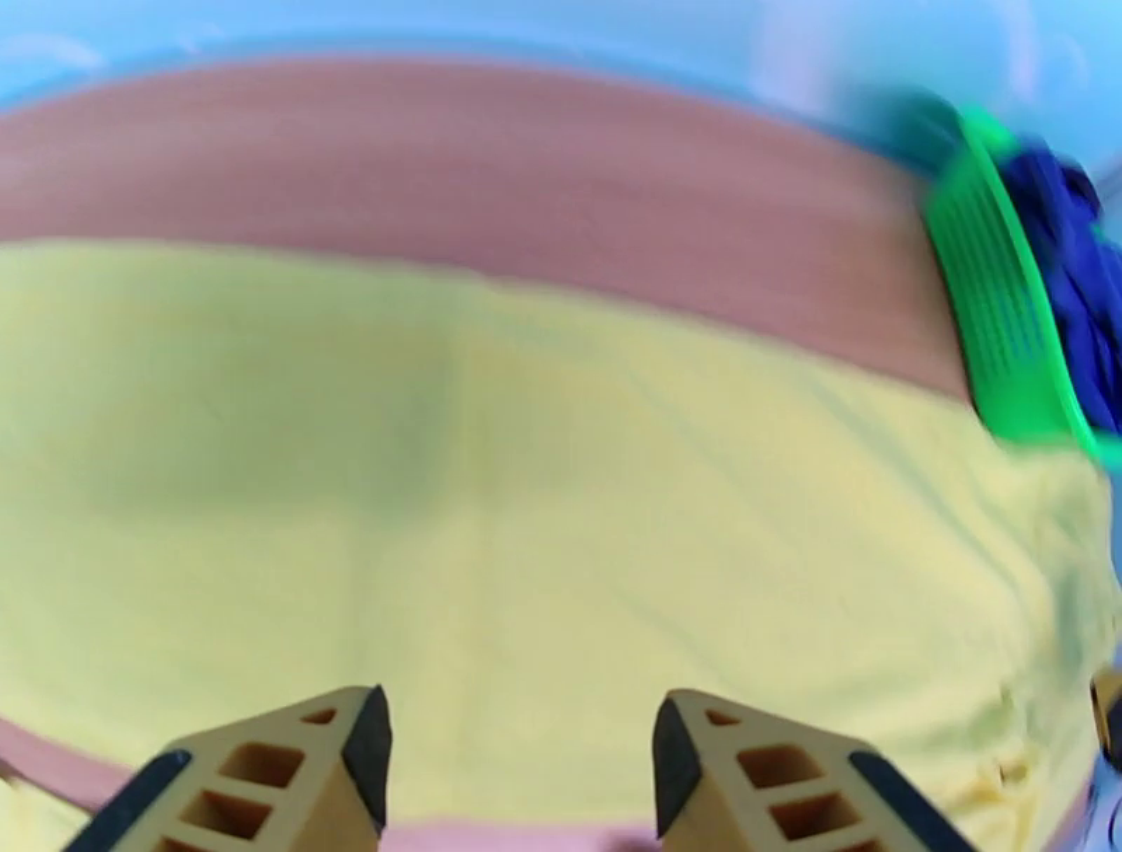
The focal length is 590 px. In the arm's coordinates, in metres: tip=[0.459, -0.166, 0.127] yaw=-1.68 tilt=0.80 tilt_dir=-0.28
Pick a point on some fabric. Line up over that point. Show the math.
Fabric: pixel (532, 510)
Where the gripper would land: (475, 661)
Error right in the picture ≈ 0.021 m
Error up in the picture ≈ 0.058 m
Picture right, in the arm's axes = (cos(yaw), sin(yaw)) = (cos(-1.68), sin(-1.68)) = (-0.109, -0.994)
Picture up, in the arm's axes = (-sin(yaw), cos(yaw)) = (0.994, -0.109)
Move = error right × picture right + error up × picture up = 0.021 × (-0.109, -0.994) + 0.058 × (0.994, -0.109) = (0.055, -0.027) m
New position = tip + move = (0.459, -0.166) + (0.055, -0.027) = (0.514, -0.193) m
Length of the move = √(0.055² + (-0.027)²) = 0.061 m
Already lined up (within 0.02 m)? 0.061 ≥ 0.02, so no
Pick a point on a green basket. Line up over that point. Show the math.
Green basket: pixel (1023, 388)
Where the gripper would land: (475, 661)
Error right in the picture ≈ 0.332 m
Error up in the picture ≈ 0.125 m
Picture right, in the arm's axes = (cos(yaw), sin(yaw)) = (cos(-1.68), sin(-1.68)) = (-0.109, -0.994)
Picture up, in the arm's axes = (-sin(yaw), cos(yaw)) = (0.994, -0.109)
Move = error right × picture right + error up × picture up = 0.332 × (-0.109, -0.994) + 0.125 × (0.994, -0.109) = (0.088, -0.344) m
New position = tip + move = (0.459, -0.166) + (0.088, -0.344) = (0.547, -0.510) m
Length of the move = √(0.088² + (-0.344)²) = 0.355 m
Already lined up (within 0.02 m)? 0.355 ≥ 0.02, so no
